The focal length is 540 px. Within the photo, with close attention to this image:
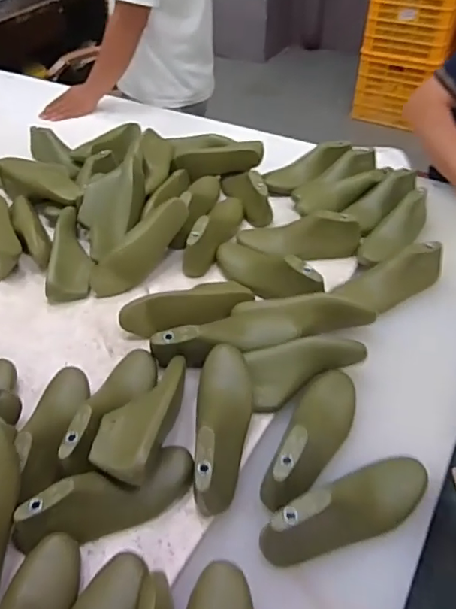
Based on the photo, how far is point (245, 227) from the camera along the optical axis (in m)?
1.120

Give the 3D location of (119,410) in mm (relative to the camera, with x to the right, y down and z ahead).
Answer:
(-144, 139, 701)

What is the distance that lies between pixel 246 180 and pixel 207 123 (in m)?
0.379

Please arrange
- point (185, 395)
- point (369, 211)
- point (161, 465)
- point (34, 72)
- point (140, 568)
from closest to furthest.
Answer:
1. point (140, 568)
2. point (161, 465)
3. point (185, 395)
4. point (369, 211)
5. point (34, 72)

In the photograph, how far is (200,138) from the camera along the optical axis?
1245 millimetres

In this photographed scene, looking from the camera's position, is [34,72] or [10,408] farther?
[34,72]

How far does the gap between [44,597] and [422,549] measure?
445 millimetres

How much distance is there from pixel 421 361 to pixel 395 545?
308 millimetres

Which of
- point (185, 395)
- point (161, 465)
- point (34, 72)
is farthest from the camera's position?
point (34, 72)

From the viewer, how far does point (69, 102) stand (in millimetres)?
1477

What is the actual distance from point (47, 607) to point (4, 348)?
0.444 meters

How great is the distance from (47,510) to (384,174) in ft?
2.832

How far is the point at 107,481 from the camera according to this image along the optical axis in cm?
64.9

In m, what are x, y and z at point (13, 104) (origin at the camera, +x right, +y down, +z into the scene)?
(-0.656, -0.613, 1.586)

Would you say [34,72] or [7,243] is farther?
[34,72]

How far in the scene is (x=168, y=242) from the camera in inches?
39.67

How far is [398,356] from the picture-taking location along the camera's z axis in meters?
0.902

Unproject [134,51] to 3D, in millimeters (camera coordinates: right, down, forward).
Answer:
(-253, -677, 1409)

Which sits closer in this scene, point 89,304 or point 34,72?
point 89,304

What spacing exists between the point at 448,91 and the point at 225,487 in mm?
943

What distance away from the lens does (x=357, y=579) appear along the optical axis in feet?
2.172

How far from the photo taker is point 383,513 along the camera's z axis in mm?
643

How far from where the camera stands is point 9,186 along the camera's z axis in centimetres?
117.4
